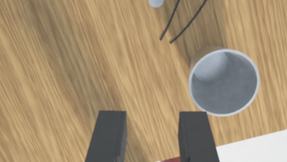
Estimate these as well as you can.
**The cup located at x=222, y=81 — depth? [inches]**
16.5

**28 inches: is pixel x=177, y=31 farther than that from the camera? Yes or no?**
no

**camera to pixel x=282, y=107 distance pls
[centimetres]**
44.0

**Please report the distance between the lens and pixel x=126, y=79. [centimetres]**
43.8

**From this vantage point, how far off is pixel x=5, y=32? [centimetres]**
42.3

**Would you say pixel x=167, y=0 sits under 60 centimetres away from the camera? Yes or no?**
yes

